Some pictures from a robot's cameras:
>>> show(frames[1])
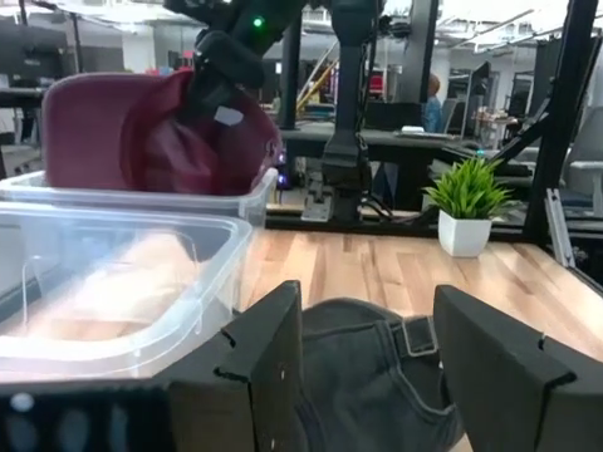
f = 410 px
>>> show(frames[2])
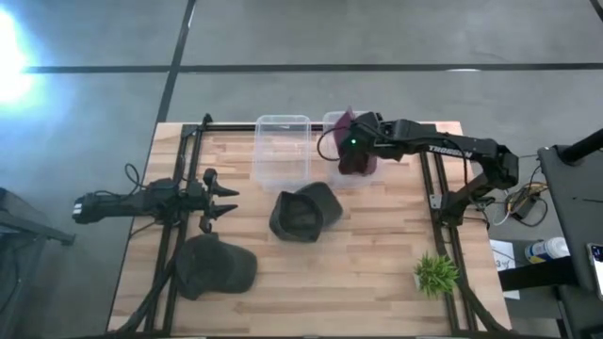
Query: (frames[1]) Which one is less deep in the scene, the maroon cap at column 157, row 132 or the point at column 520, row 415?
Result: the point at column 520, row 415
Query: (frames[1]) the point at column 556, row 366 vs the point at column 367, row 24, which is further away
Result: the point at column 367, row 24
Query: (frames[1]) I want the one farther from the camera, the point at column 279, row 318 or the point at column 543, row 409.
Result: the point at column 279, row 318
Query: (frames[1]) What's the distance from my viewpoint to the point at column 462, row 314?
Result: approx. 8.6 cm
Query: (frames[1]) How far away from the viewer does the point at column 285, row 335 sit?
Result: approx. 8.4 cm
